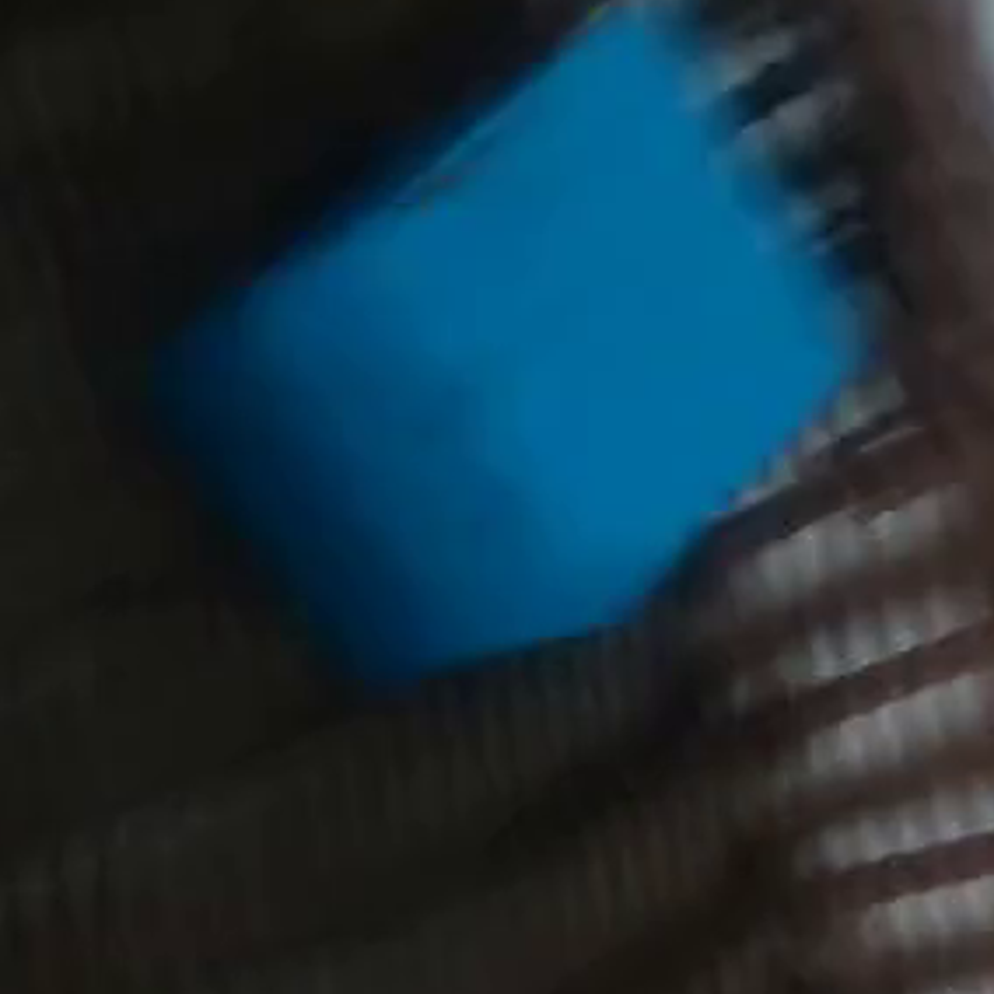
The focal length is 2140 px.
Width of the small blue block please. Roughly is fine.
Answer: About 5 cm
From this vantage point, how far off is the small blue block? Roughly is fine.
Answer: About 22 cm
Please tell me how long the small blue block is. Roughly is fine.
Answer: About 7 cm
